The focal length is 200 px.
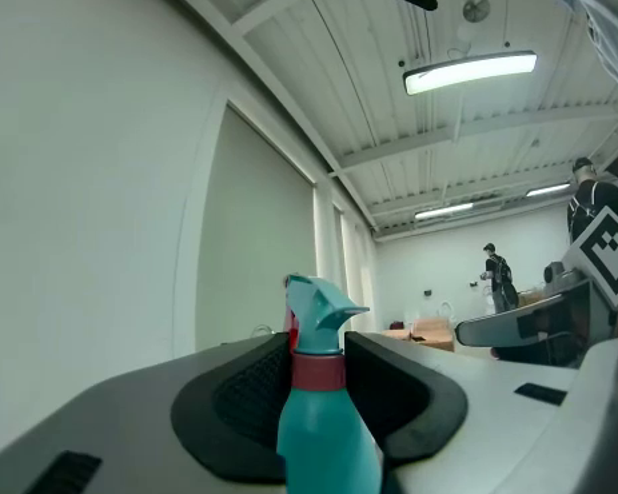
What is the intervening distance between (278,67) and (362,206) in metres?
2.458

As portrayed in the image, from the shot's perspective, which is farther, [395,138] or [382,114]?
[395,138]

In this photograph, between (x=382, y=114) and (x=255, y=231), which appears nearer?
(x=255, y=231)

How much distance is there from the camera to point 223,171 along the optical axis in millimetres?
1207

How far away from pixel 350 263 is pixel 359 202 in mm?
1029

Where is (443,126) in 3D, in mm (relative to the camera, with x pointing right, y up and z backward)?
(1589, 1411, -1847)

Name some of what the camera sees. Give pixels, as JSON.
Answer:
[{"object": "spray bottle", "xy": [325, 438]}]

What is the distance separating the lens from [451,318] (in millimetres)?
3548

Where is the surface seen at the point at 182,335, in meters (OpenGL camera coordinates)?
(-0.472, -0.336, -0.662)

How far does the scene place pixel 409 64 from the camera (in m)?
1.219

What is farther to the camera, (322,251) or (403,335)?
(403,335)

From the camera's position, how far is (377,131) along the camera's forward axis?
2.020m

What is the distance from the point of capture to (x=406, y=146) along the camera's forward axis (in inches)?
80.87

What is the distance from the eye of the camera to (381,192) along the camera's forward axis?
330.7 centimetres

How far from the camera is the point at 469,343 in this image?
0.155m

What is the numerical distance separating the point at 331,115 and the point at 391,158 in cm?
90.9

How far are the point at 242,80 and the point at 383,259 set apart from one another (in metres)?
4.098

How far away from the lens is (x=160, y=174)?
26.57 inches
